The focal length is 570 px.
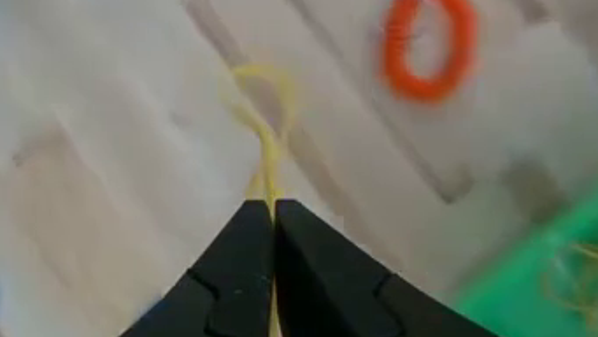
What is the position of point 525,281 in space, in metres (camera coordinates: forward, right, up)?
(0.270, 0.099, -0.050)

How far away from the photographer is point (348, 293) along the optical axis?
0.07 metres

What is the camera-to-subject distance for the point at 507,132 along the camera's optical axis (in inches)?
11.01

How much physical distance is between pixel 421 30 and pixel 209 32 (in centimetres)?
10.2

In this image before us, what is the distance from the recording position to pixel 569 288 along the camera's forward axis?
0.883ft

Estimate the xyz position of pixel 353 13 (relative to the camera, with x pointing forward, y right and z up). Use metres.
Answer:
(0.281, 0.026, 0.076)

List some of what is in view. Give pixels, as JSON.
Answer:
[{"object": "yellow rubber band", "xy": [262, 127]}]

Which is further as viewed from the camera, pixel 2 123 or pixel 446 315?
pixel 2 123

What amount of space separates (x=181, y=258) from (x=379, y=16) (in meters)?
0.15

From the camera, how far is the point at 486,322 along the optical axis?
27.2 centimetres

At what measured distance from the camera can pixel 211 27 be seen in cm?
28.3

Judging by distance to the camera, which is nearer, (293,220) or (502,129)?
(293,220)

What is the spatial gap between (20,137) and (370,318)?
0.890ft

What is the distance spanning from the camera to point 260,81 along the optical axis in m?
0.28

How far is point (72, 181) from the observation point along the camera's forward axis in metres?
0.29

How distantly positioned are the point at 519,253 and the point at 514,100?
0.233ft

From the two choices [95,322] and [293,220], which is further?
[95,322]

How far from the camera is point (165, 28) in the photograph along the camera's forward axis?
0.28 metres
